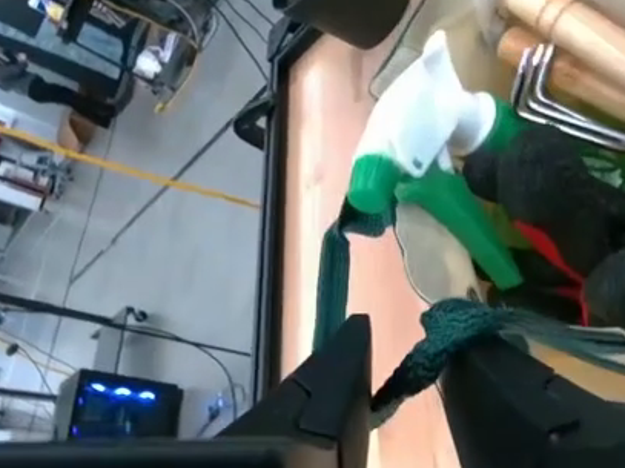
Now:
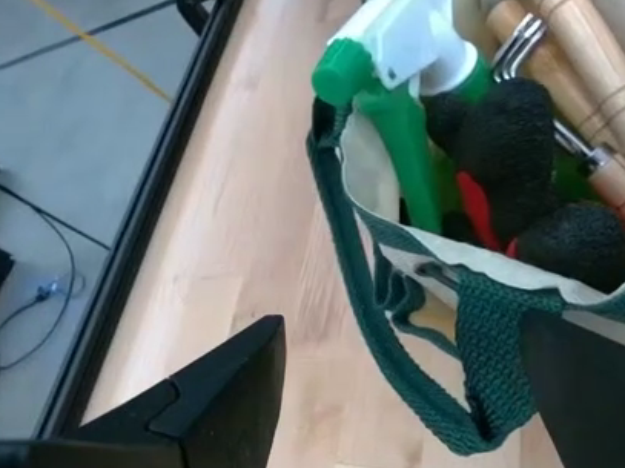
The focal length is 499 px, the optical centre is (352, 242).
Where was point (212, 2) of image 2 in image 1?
[263, 119]
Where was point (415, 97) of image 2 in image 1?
[448, 168]
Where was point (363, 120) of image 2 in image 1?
[410, 206]
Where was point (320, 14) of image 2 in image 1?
[355, 93]
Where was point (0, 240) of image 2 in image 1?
[166, 376]
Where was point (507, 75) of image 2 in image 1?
[533, 102]
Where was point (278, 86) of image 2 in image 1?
[341, 171]
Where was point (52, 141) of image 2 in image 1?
[180, 276]
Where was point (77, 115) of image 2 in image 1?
[192, 246]
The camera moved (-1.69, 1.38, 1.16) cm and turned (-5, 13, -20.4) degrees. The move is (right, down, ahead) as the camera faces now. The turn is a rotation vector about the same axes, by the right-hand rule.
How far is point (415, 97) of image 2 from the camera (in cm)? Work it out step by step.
In image 1: (448, 168)
Lens distortion: small
Corrected for the turn = (448, 168) rotated by (5, -13, 20.4) degrees = (364, 144)
Disparity in x = 364 - 415 = -51 px
Pixels from centre = 364 - 352 = 12 px
Depth = (focal length * move right - pixels from centre * move ahead) / disparity = (499 * (-1.69) - 12 * 1.16) / (-51) = (-843.31 - 13.92) / (-51) = -857.23 / (-51) = 16.8 cm
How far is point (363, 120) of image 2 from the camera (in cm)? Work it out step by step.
In image 1: (410, 206)
Lens distortion: small
Corrected for the turn = (410, 206) rotated by (5, -13, 20.4) degrees = (315, 165)
Disparity in x = 315 - 363 = -48 px
Pixels from centre = 315 - 352 = -37 px
Depth = (focal length * move right - pixels from centre * move ahead) / disparity = (499 * (-1.69) - (-37) * 1.16) / (-48) = (-843.31 - (-42.92)) / (-48) = -800.39 / (-48) = 16.7 cm
